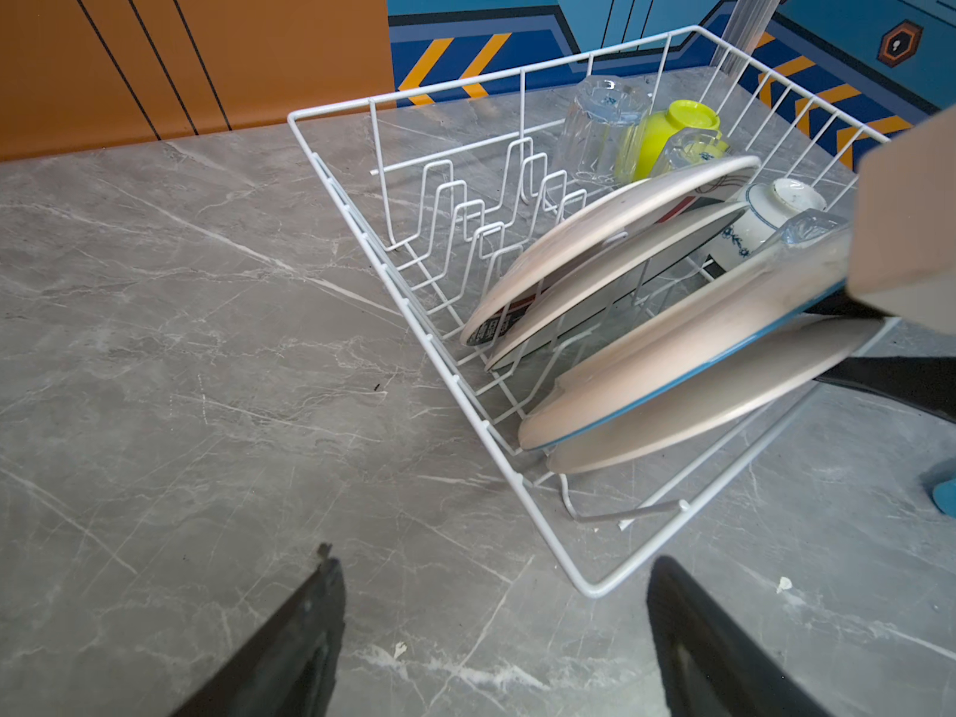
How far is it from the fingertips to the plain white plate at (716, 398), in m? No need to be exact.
Approx. 0.11 m
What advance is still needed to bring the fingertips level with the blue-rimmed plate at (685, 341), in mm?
Approx. 72 mm
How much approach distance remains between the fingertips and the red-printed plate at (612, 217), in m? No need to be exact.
Approx. 0.14 m
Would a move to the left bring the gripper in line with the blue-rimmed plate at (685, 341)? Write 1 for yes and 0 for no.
0
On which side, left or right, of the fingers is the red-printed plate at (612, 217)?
Right
